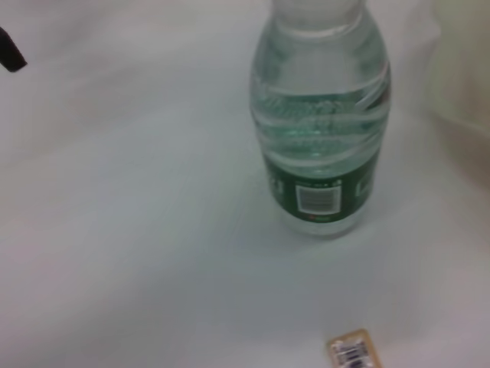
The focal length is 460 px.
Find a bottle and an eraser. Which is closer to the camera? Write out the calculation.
Bottle: at (321, 123), depth: about 17.7 cm
Eraser: at (351, 351), depth: about 23.1 cm
Compare the depths: 17.7 < 23.1
Closer to the camera: bottle
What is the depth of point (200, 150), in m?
0.310
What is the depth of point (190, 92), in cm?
33.3
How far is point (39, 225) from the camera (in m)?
0.303
